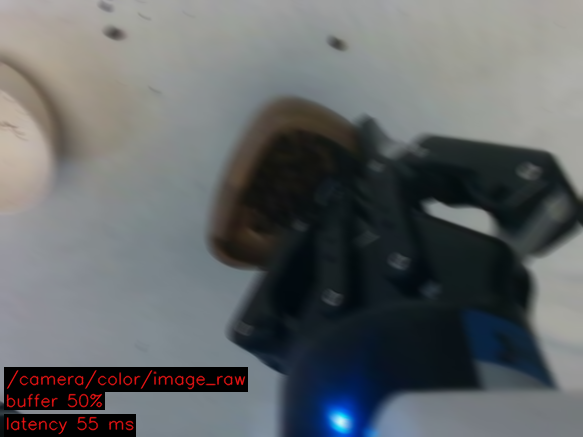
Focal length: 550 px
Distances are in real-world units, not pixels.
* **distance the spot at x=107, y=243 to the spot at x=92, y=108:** 14 centimeters
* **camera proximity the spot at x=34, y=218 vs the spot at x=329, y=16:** The spot at x=329, y=16
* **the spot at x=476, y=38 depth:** 36 centimeters
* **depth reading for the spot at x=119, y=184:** 45 centimeters
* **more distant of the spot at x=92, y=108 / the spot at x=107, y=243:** The spot at x=107, y=243
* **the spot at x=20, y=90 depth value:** 35 centimeters
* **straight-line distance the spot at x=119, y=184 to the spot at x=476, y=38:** 29 centimeters
